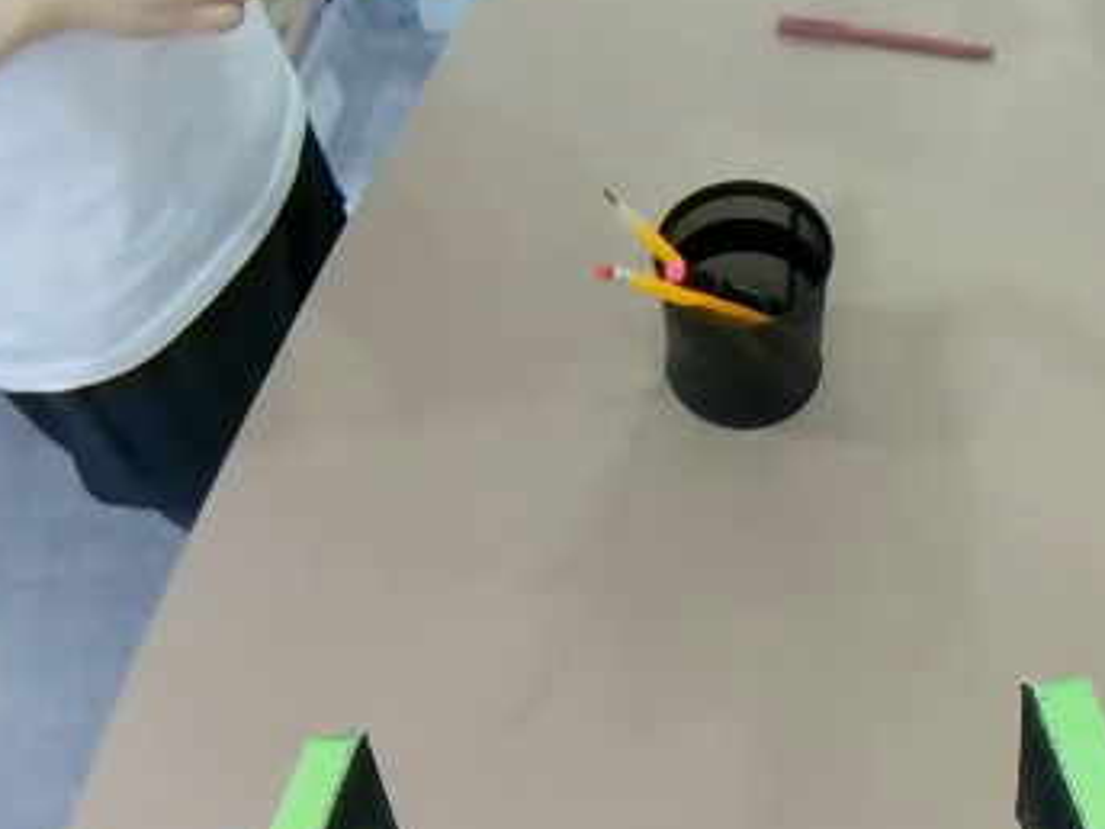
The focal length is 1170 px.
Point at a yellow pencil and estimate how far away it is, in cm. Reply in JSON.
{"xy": [650, 236], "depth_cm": 53.0}
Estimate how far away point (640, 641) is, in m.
0.546
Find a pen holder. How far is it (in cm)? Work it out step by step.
Position in the image: (756, 242)
Endpoints: (748, 181), (748, 425)
Size in pixels = 425 - 181 = 244 px
Physical size ~ 12.1 cm
Distance = focal length * physical size / size in pixels = 1170 * 12.1 / 244 = 58.0 cm
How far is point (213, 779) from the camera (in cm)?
51.8
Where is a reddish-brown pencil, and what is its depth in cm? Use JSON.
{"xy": [798, 27], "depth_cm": 72.9}
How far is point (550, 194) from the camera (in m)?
0.674
